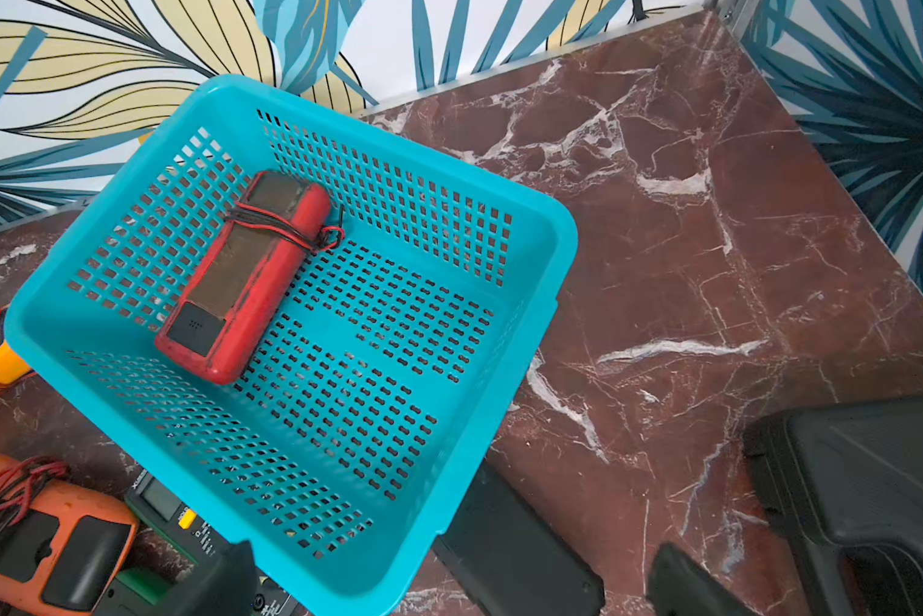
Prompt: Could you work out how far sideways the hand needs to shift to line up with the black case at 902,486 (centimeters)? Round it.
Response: right: 25 cm

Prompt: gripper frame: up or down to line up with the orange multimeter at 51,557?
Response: down

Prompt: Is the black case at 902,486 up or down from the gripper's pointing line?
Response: down

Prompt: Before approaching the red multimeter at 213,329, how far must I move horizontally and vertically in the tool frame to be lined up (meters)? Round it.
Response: left: 0.20 m / down: 0.07 m

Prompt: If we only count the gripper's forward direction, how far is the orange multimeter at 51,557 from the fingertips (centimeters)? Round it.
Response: 13 cm

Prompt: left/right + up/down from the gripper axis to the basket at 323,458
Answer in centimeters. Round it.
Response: left: 10 cm / down: 15 cm

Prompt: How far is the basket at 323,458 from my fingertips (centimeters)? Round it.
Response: 27 cm

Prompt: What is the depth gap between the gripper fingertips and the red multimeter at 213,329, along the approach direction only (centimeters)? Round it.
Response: 25 cm

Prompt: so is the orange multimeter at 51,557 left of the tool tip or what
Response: yes

